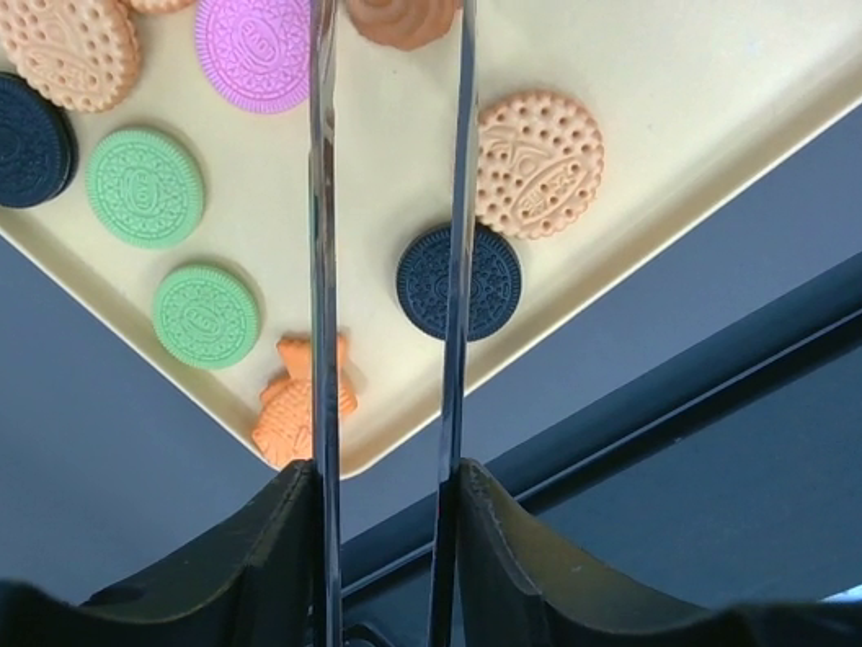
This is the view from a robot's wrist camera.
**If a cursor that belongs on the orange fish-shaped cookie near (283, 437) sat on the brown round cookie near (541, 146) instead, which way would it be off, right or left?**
right

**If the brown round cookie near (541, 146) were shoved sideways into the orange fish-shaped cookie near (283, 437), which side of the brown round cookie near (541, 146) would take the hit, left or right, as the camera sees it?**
left

